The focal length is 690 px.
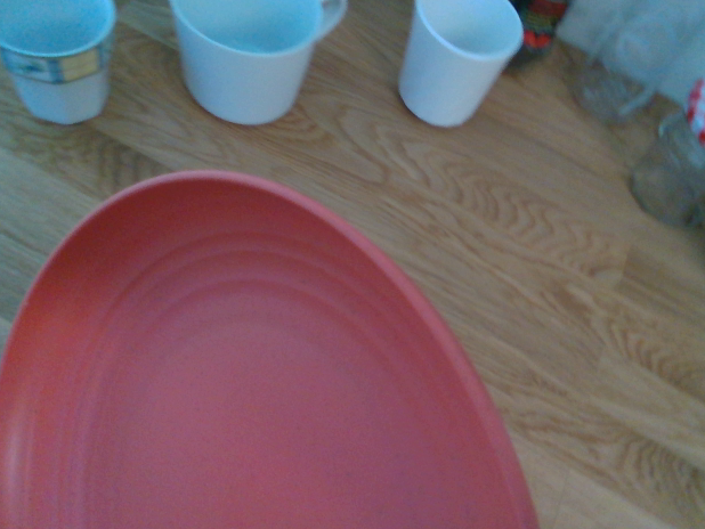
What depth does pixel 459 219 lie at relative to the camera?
1.729 ft

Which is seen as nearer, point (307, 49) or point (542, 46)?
point (307, 49)

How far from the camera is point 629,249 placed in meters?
0.550

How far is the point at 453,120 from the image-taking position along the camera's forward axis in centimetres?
55.5

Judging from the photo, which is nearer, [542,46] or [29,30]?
[29,30]

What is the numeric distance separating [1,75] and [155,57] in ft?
0.357

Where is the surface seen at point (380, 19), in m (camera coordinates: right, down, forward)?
(0.024, -0.214, 0.605)

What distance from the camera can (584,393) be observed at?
0.483 metres

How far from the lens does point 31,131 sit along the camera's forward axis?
481 millimetres

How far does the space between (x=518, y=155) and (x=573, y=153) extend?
51 millimetres

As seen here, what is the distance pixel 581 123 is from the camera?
60.1 centimetres

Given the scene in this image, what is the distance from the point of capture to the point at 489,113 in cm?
58.3

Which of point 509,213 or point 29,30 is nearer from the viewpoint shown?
point 29,30

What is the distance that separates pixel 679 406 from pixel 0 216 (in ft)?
1.569

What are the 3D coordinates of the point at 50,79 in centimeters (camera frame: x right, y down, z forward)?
(-18.9, -11.6, 43.6)

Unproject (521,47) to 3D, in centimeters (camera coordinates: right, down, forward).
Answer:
(13.9, -17.8, 56.8)

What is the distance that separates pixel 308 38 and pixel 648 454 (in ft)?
1.185

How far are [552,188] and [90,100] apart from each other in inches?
13.98

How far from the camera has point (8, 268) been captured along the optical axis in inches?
17.06

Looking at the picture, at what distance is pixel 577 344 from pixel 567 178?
0.147 meters

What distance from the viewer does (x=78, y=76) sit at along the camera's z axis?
44.2 cm
